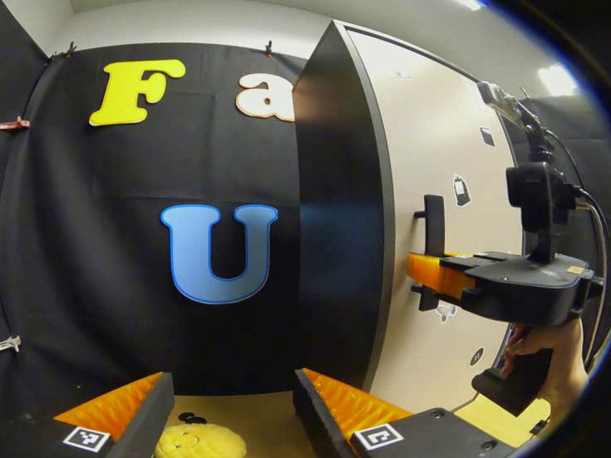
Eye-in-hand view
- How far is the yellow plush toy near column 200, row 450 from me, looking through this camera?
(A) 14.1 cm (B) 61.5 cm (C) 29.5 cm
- C
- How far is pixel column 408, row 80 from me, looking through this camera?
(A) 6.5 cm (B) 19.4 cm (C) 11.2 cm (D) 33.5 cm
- D
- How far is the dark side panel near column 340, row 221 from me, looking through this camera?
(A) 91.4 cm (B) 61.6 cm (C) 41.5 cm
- C
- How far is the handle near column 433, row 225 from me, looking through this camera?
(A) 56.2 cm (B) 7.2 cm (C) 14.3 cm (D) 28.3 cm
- D
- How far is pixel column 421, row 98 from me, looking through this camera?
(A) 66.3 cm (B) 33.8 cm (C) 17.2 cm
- B
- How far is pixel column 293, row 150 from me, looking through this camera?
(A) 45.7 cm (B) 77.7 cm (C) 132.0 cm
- B
